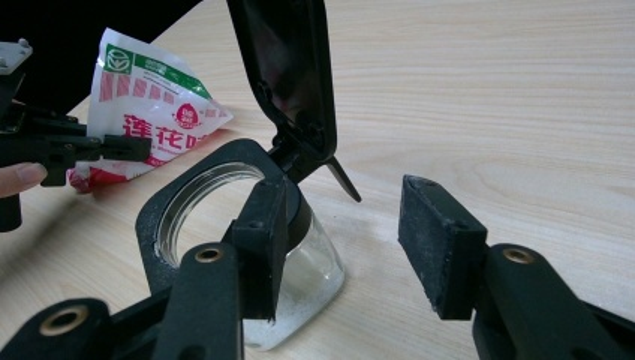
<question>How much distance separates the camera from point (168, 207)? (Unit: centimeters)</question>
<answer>16.0</answer>
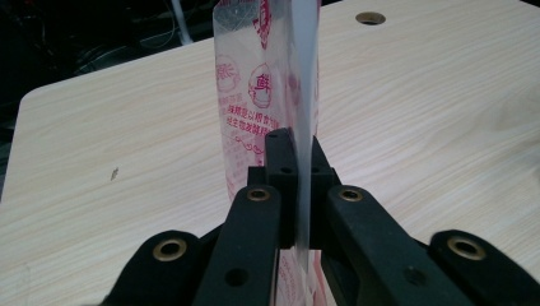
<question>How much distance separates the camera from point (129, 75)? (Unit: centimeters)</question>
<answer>40.2</answer>
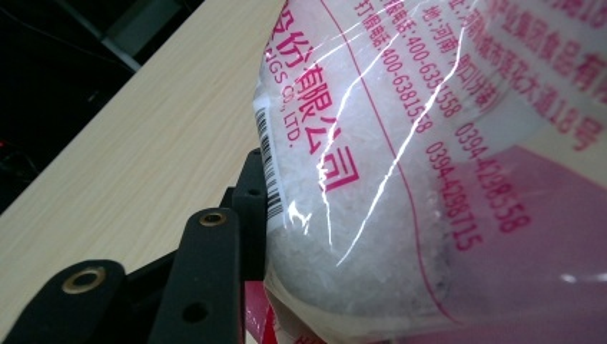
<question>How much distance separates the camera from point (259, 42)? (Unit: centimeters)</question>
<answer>31.5</answer>
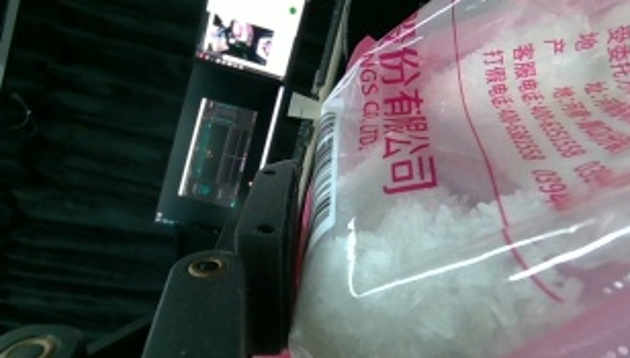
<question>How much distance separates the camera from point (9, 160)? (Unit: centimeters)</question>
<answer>201.1</answer>
